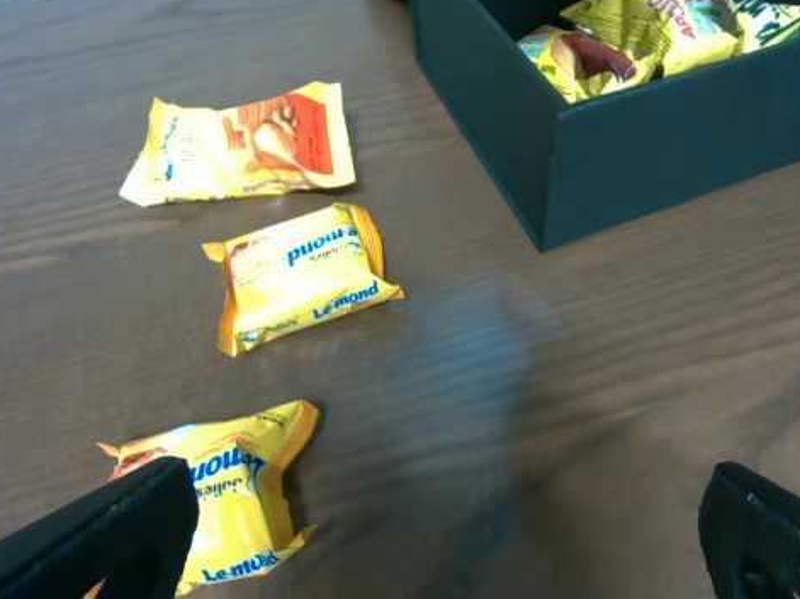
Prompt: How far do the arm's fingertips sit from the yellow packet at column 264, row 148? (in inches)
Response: around 9.2 in

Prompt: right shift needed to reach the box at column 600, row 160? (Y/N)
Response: Y

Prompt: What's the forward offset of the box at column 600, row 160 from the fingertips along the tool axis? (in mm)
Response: around 155 mm

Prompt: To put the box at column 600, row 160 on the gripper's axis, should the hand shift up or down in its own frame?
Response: up

